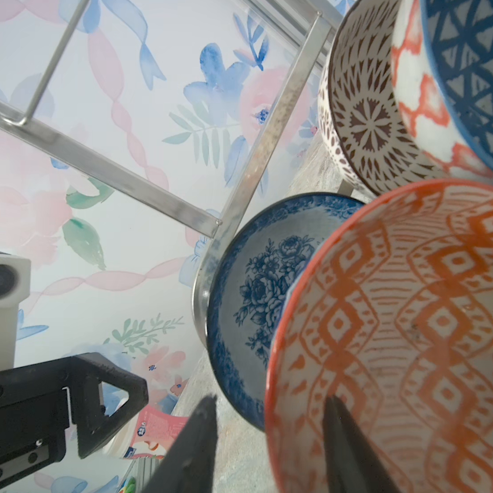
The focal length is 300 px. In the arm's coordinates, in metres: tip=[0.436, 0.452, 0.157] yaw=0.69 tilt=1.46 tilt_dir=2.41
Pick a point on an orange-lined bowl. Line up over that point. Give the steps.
Orange-lined bowl: pixel (443, 327)
Where the gripper would land: (402, 463)
Gap right in the picture ≈ 0.037 m
Gap up in the picture ≈ 0.041 m
Picture right, in the arm's axes = (cos(yaw), sin(yaw)) = (cos(0.69), sin(0.69)) = (0.771, 0.637)
Picture up, in the arm's axes = (-sin(yaw), cos(yaw)) = (-0.637, 0.771)
Move = gap right × picture right + gap up × picture up = 0.037 × (0.771, 0.637) + 0.041 × (-0.637, 0.771) = (0.002, 0.055) m
Goal = tip + move = (0.436, 0.452) + (0.002, 0.055) = (0.438, 0.507) m
Distance to move = √(0.002² + 0.055²) = 0.055 m
Lined up before the move (within 0.02 m)? 0.055 ≥ 0.02, so no
